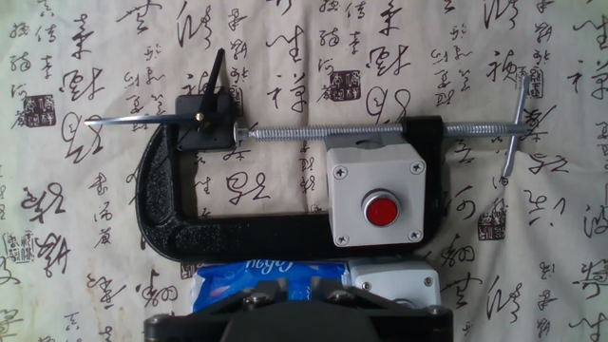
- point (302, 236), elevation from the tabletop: 0.020 meters
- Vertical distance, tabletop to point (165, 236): 0.015 meters
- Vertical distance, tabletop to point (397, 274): 0.067 meters
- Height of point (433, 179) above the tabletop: 0.021 meters
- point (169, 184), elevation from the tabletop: 0.015 meters
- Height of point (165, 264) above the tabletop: 0.000 meters
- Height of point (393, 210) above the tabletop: 0.098 meters
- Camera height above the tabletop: 0.420 meters
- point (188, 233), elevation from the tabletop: 0.016 meters
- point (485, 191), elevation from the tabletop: 0.000 meters
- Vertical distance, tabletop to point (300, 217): 0.018 meters
